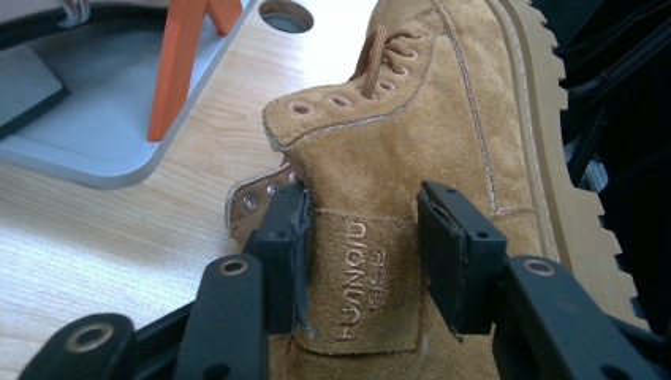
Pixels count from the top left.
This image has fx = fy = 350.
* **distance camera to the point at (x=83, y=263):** 163 millimeters
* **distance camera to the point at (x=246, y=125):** 231 millimeters
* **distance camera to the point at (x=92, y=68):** 210 millimeters
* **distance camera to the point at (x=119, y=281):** 163 millimeters
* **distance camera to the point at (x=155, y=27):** 242 millimeters
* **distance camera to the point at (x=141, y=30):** 237 millimeters
